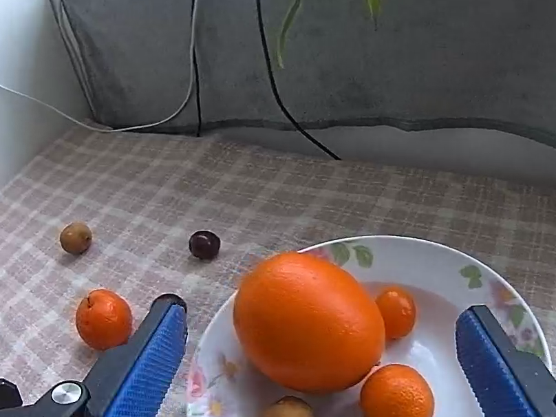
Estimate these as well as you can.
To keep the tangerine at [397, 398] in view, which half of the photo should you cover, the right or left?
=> Left
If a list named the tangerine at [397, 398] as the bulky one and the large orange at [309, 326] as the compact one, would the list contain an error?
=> Yes
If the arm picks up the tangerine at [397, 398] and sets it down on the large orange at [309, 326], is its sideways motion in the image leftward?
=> Yes
